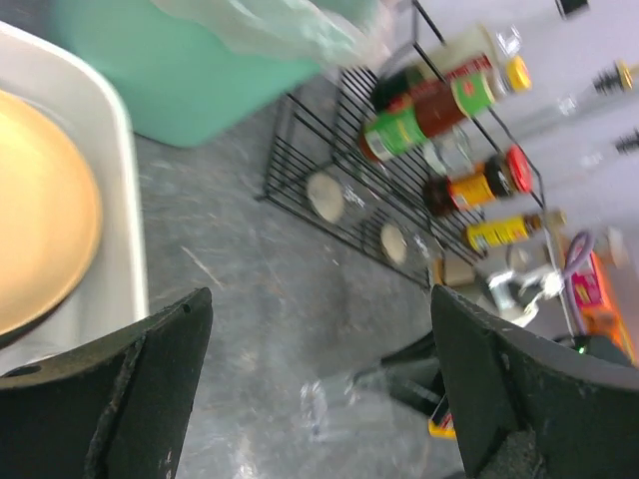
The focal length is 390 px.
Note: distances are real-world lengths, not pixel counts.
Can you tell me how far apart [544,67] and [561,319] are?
430mm

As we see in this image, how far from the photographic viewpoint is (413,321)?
748 mm

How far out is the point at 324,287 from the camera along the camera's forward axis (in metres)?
0.589

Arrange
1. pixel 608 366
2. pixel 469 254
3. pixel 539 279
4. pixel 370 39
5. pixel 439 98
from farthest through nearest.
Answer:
pixel 469 254
pixel 439 98
pixel 539 279
pixel 370 39
pixel 608 366

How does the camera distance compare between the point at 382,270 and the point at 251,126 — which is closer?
the point at 251,126

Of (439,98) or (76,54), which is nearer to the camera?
(76,54)

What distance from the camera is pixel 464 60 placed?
17.40 inches

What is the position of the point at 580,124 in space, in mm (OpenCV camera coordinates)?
(363, -165, 551)

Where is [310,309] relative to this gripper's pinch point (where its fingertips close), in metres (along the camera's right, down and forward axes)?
(-0.020, 0.079, 0.406)

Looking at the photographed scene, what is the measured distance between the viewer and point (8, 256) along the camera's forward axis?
0.304 meters

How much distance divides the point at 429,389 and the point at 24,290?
1.150 ft

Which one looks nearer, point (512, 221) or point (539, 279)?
point (539, 279)

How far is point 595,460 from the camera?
0.204 ft

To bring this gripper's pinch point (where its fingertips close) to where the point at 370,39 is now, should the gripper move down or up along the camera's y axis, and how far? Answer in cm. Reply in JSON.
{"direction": "up", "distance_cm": 17.8}

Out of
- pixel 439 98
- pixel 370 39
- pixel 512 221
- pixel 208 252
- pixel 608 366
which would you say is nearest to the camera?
pixel 608 366

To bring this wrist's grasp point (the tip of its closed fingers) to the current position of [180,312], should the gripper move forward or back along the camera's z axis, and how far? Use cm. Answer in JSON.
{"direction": "back", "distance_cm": 3.5}

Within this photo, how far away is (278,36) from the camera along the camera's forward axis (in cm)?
26.3

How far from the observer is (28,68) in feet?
1.003

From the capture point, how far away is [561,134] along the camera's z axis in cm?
58.6

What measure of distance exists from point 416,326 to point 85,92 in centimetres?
63.7

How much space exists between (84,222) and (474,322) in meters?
0.337

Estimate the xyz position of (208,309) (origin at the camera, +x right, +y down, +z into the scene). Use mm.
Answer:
(-43, 25, 143)

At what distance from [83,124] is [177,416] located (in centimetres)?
32.6

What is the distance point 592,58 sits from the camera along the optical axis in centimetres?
46.3

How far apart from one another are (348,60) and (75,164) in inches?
9.64

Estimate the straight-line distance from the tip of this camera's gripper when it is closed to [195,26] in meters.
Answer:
0.226

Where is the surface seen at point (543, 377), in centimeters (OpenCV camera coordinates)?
(4.0, 2.5, 7.1)
